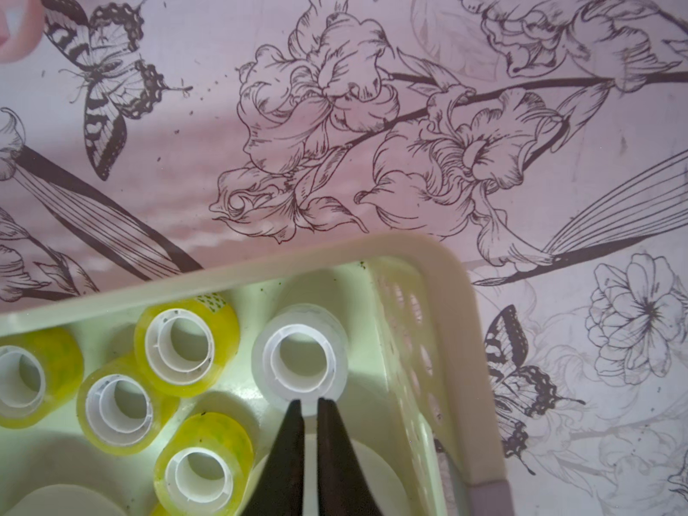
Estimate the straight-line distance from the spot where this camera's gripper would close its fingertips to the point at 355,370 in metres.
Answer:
0.069

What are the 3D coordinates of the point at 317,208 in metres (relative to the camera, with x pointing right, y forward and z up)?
(-0.015, 0.154, 0.025)

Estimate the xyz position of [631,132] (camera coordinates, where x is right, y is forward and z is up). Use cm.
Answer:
(14.0, 16.0, 5.8)

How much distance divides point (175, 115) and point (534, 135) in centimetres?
18.6

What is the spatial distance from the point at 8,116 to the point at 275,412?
214 millimetres

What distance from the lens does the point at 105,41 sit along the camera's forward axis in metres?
0.138

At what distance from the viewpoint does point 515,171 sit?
0.520 ft

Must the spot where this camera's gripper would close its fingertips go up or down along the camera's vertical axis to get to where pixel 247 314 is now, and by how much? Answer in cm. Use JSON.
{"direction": "up", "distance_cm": 2.0}

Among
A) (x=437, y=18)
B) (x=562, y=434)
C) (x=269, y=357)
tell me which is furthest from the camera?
(x=562, y=434)

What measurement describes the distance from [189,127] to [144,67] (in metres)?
0.037

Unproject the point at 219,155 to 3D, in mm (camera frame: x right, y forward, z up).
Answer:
(-67, 148, 51)

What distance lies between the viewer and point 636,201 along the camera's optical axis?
164 millimetres

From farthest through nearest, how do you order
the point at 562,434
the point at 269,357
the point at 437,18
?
the point at 562,434
the point at 437,18
the point at 269,357

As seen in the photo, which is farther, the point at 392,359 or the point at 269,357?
the point at 392,359

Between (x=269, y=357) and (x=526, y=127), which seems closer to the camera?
(x=269, y=357)

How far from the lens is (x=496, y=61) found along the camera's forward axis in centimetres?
15.3

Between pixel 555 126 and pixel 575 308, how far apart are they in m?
0.088

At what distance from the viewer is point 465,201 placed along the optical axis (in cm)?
15.8

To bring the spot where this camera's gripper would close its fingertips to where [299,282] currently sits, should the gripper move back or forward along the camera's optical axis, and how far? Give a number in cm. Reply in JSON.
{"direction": "forward", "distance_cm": 6.0}

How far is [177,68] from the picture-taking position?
0.467ft

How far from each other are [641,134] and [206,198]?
222 millimetres

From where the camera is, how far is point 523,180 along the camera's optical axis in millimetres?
159

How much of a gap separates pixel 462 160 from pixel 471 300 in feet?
0.331

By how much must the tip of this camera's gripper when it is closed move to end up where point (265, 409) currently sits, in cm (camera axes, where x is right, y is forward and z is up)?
(-3.5, 6.7, -3.1)

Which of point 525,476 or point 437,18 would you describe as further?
point 525,476

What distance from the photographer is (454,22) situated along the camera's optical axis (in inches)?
5.88

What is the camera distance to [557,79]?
0.155 metres
